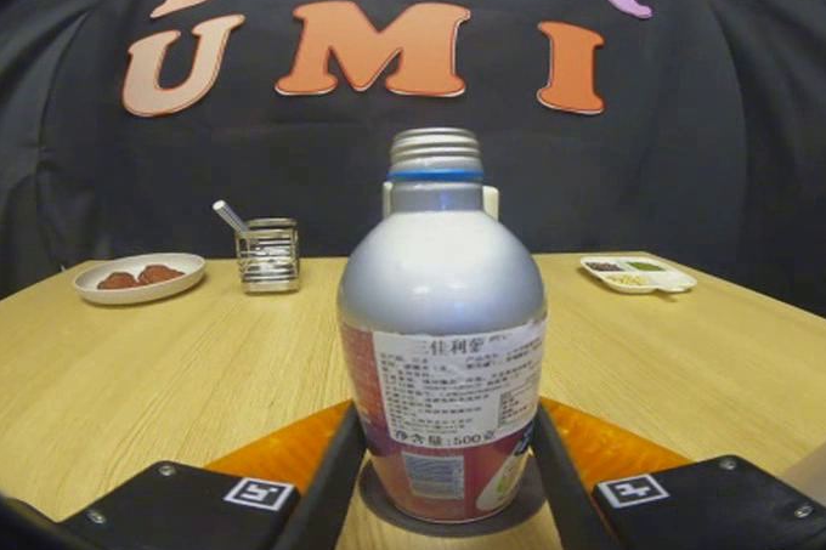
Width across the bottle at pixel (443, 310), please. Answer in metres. Close to 0.059 m.
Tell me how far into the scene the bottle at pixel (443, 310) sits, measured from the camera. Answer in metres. Roughly 0.099 m.
